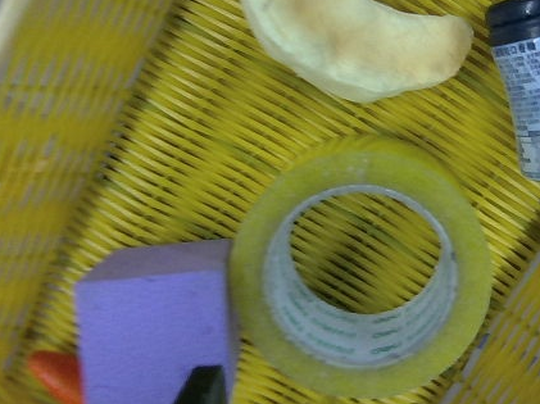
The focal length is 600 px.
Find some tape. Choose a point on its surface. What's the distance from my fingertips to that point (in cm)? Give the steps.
Where the fingertips would meet: pixel (403, 376), depth ~ 16.0 cm
Tape: pixel (337, 352), depth ~ 26.0 cm
Forward = object depth - fingertip depth = 26.0 - 16.0 = 10.0 cm
Right of the fingertips ~ -2.1 cm
Down from the fingertips ~ 2.5 cm
Total distance = sqrt(forward**2 + right**2 + down**2) = sqrt(10.0**2 + (-2.1)**2 + 2.5**2) = 10.5 cm
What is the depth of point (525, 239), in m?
0.29
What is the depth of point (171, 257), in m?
0.27
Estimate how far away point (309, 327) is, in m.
0.27
